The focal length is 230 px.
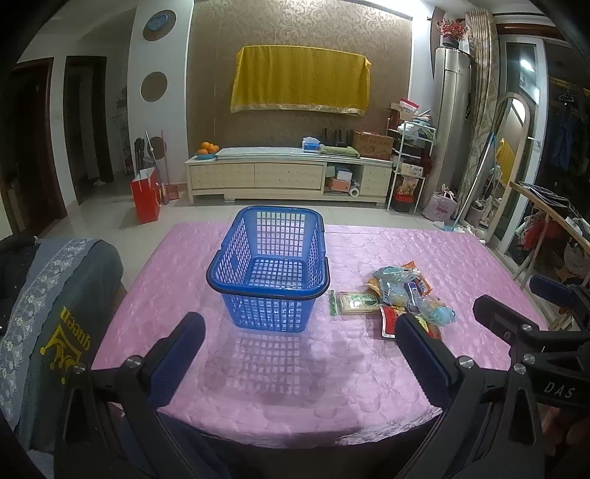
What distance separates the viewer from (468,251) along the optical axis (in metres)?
0.635

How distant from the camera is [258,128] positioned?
5.759ft

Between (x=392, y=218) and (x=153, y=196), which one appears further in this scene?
(x=392, y=218)

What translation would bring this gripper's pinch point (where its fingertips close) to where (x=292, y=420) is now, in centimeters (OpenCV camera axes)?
(-0.7, 21.0, 12.0)

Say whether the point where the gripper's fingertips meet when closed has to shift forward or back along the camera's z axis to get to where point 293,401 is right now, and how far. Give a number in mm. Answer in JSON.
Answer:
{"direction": "forward", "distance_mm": 147}

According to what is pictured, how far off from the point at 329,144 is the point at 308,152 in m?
0.259

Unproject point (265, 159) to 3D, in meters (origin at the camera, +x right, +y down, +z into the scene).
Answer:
(-0.246, -0.654, 1.603)

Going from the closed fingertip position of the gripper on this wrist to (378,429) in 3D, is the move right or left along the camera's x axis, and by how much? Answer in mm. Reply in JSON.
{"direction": "right", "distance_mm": 117}

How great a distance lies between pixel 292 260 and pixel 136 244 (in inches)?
50.73

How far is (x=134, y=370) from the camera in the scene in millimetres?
57

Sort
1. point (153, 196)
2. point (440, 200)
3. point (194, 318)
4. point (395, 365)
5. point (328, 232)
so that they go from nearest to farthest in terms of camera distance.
point (194, 318) < point (395, 365) < point (328, 232) < point (153, 196) < point (440, 200)

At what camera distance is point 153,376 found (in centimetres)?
5.9

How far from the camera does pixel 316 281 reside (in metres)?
0.373

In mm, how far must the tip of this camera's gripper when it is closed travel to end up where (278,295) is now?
168

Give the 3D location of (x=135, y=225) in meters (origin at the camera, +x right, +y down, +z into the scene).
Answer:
(-1.273, -0.167, 1.435)

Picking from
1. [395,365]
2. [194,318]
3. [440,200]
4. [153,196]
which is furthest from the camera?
[440,200]

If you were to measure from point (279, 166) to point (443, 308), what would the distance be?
1.535 m

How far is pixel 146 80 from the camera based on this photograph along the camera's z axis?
1267 millimetres

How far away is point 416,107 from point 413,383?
212.9cm

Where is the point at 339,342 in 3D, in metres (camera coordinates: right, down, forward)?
(0.073, 0.167, 0.368)

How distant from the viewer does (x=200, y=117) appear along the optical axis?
5.350 ft

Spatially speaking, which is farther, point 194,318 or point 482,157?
point 482,157

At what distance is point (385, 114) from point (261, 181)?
1.295 meters

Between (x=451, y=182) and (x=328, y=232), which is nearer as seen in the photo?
(x=328, y=232)

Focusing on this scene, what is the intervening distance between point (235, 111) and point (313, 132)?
70.7 cm

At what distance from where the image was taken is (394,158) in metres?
1.697

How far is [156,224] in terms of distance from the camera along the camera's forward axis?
1.462 m
